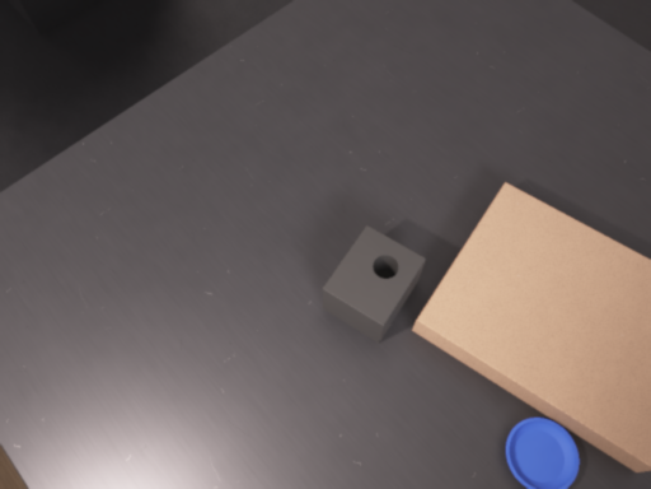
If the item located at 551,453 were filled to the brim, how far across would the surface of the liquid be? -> 6 cm.
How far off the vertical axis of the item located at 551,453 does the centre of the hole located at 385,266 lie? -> 22 cm.
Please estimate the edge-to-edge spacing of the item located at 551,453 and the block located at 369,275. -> 15 cm.
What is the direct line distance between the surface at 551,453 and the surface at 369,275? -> 24 cm.
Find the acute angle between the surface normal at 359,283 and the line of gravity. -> 0 degrees.
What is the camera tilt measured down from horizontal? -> 65 degrees.
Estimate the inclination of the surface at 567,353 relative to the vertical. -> 90 degrees.
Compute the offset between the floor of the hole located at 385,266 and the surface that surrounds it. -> 4 cm.
